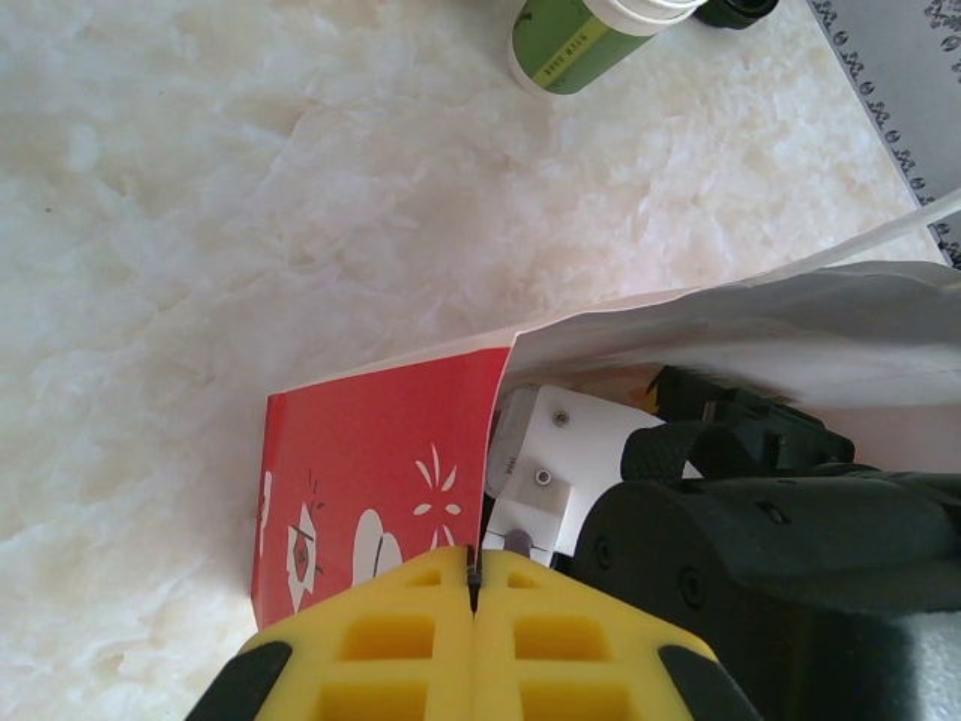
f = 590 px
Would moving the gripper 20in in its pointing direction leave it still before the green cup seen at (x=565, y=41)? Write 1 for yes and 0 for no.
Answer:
0
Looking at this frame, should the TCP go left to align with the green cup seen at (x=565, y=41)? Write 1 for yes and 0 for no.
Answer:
0
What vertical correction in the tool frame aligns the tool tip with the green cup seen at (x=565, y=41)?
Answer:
up by 3.6in
